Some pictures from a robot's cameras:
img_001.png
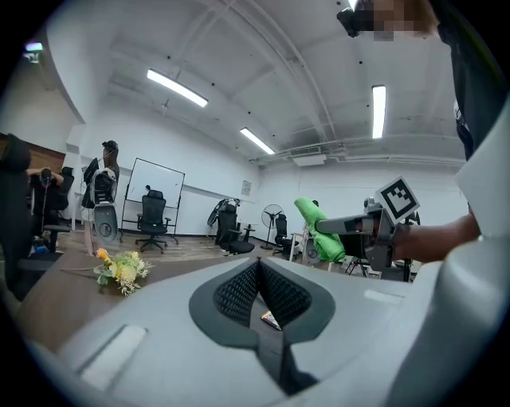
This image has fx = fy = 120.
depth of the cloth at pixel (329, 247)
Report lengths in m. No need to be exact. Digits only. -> 0.2
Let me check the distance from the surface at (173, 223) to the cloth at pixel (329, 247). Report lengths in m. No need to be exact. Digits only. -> 3.2
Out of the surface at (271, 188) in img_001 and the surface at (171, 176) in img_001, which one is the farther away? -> surface at (271, 188) in img_001
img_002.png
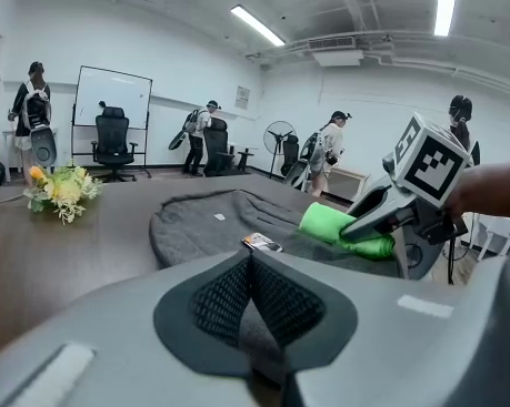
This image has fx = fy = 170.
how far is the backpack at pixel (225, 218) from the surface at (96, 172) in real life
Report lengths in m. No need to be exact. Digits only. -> 3.0
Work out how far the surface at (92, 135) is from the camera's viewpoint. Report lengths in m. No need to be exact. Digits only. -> 1.8
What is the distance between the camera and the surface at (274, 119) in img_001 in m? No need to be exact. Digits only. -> 2.6
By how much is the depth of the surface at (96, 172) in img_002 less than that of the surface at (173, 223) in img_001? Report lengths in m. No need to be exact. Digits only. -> 0.5
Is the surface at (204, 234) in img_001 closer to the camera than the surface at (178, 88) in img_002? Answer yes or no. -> no
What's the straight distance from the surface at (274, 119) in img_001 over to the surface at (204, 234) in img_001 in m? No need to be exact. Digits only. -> 3.7
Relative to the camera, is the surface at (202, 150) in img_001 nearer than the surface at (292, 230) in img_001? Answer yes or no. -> yes
